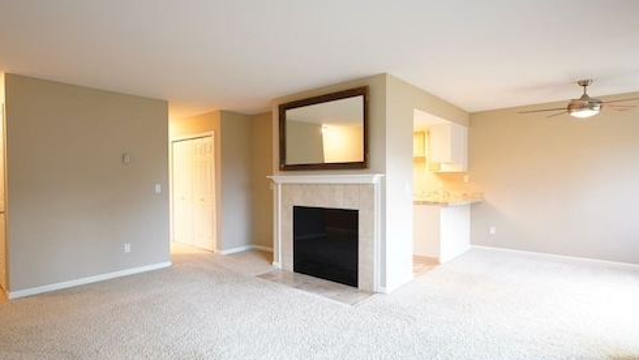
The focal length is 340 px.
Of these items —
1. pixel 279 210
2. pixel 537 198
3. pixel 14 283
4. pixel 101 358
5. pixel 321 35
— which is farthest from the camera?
pixel 537 198

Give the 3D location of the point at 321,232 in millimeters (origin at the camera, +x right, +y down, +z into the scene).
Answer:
(1, 713, 4656)

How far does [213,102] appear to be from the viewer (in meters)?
5.20

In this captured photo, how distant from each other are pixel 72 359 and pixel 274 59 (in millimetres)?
3042

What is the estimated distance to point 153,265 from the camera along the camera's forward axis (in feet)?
15.5

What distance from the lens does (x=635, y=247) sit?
211 inches

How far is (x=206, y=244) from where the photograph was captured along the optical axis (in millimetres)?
6109

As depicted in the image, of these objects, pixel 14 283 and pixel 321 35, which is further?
pixel 14 283

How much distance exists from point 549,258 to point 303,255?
4002mm

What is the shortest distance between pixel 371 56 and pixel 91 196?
373cm

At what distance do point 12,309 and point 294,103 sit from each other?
3.94m

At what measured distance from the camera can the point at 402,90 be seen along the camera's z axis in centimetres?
429

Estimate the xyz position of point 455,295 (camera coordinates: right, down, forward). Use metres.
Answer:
(1.49, 1.29, 3.99)

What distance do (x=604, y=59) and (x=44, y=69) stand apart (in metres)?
5.76

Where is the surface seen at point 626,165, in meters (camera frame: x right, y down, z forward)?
(4.35, -0.21, 5.39)

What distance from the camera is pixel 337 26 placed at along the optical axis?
2741 millimetres

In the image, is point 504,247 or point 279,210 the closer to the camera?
point 279,210

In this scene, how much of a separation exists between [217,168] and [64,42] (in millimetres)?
3272

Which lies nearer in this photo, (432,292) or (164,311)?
(164,311)

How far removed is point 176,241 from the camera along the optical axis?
676 centimetres

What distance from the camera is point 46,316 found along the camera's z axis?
3004 millimetres

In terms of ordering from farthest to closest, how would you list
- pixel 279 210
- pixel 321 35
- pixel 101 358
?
pixel 279 210 > pixel 321 35 > pixel 101 358

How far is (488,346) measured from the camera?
2.81m
